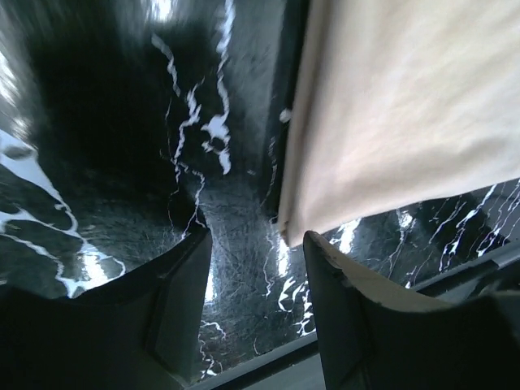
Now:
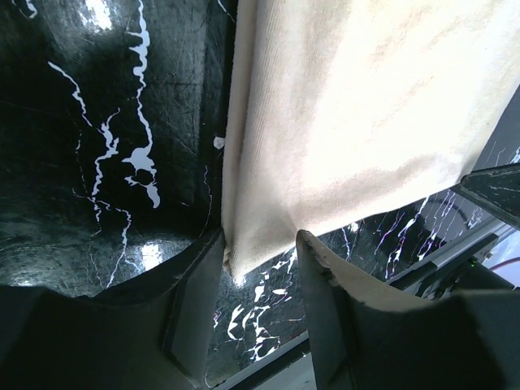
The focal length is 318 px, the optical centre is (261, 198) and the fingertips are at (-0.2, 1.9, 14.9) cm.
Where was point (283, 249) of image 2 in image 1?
[338, 223]
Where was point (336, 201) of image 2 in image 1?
[394, 181]
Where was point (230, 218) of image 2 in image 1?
[291, 188]
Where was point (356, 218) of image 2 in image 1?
[413, 200]
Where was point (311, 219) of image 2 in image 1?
[368, 196]
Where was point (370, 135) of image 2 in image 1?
[434, 113]
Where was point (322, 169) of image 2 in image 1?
[382, 147]
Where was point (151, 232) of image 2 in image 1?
[220, 196]
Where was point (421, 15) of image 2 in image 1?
out of view
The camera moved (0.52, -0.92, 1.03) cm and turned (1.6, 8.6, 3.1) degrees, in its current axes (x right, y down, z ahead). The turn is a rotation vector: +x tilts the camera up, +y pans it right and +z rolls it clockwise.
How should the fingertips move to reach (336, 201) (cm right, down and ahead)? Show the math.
Same point in image 1: (394, 181)
Lens distortion: small
With the camera's turn undone = (394, 181) rotated by (-1.6, -8.6, -3.1) degrees = (340, 185)
Parallax in y = 185 - 201 = -16 px
Pixels from centre = 185 - 198 = -13 px
Depth = (focal length · move down - pixels from centre · move ahead) / parallax = (318 · (-0.92) - (-13) · 1.03) / (-16) = (-292.56 - (-13.39)) / (-16) = -279.17 / (-16) = 17.4 cm
Right of the camera = (x - centre x) · depth / focal length = (336 - 261) · 17.4 / 318 = 4.1 cm
Down from the camera = (y - centre y) · depth / focal length = (201 - 198) · 17.4 / 318 = 0.2 cm
From the fingertips = (right, down, depth) - fingertips = (4.1, 0.2, 17.4) - (-0.2, 1.9, 14.9) = (4.3, -1.7, 2.5) cm
Between the fingers? no
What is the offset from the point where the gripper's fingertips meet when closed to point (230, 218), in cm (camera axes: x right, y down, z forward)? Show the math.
Same point in image 1: (291, 188)
Lens distortion: small
With the camera's turn undone = (291, 188) rotated by (-1.6, -8.6, -3.1) degrees = (243, 197)
Parallax in y = 197 - 218 = -21 px
Pixels from centre = 197 - 198 = -1 px
Depth = (focal length · move down - pixels from centre · move ahead) / parallax = (318 · (-0.92) - (-1) · 1.03) / (-21) = (-292.56 - (-1.03)) / (-21) = -291.53 / (-21) = 13.9 cm
Right of the camera = (x - centre x) · depth / focal length = (230 - 261) · 13.9 / 318 = -1.4 cm
Down from the camera = (y - centre y) · depth / focal length = (218 - 198) · 13.9 / 318 = 0.9 cm
From the fingertips = (right, down, depth) - fingertips = (-1.4, 0.9, 13.9) - (-0.2, 1.9, 14.9) = (-1.2, -1.0, -1.0) cm
Between the fingers? maybe
